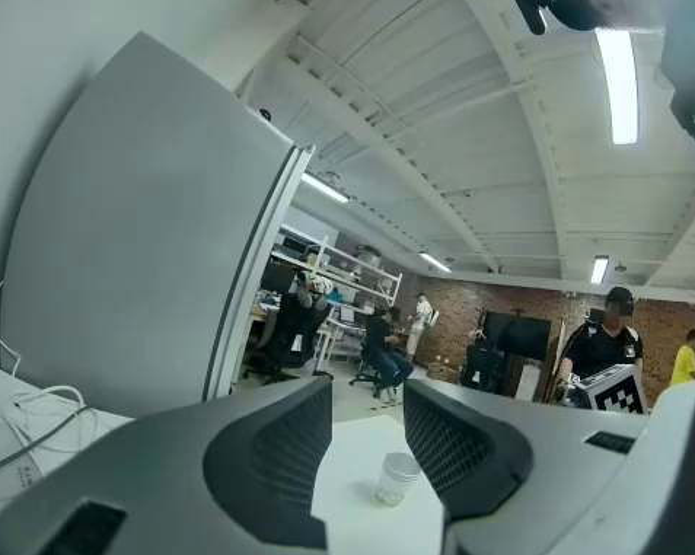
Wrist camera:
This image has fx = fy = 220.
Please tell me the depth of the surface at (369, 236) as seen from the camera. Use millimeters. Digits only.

4568

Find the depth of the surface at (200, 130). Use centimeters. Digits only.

39.2

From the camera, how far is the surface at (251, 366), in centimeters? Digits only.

246.1

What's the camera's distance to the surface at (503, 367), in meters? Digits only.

3.053

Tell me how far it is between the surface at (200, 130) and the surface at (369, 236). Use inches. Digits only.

168.7

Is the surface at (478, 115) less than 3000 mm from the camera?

Yes.

